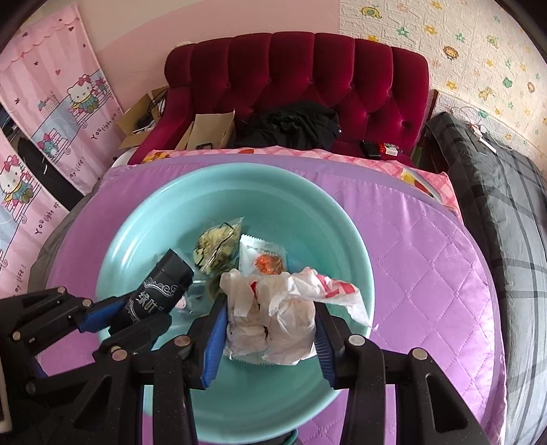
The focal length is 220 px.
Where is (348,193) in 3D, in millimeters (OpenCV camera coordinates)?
(114, -46, 319)

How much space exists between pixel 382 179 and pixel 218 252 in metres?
0.28

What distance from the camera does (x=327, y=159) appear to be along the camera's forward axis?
36.9 cm

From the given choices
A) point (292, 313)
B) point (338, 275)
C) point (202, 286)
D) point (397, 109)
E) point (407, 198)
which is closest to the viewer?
point (292, 313)

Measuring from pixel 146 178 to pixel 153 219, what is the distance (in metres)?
0.20

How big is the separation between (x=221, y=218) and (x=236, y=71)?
0.87 m

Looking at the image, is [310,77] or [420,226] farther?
[310,77]

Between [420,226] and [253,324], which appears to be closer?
[253,324]

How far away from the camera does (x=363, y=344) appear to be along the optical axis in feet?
0.23

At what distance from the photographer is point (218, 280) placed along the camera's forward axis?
0.24 metres

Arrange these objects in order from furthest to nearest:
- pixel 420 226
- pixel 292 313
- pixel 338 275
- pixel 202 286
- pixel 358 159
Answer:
pixel 358 159
pixel 420 226
pixel 202 286
pixel 338 275
pixel 292 313

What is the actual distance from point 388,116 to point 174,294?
3.445 ft

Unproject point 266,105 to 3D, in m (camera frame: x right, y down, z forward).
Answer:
(-0.028, -0.533, 0.896)

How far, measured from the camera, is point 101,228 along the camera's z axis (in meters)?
0.32

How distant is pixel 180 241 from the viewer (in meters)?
0.27

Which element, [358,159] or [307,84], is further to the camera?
[307,84]

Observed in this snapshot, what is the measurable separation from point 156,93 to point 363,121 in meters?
1.21

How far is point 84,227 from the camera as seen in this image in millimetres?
329

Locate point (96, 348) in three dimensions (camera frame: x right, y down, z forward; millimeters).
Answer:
(-277, 188, 212)

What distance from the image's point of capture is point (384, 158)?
2.863 feet

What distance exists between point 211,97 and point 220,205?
2.930 feet

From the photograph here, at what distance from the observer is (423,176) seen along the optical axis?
14.09 inches

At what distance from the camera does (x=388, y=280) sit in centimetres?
24.1
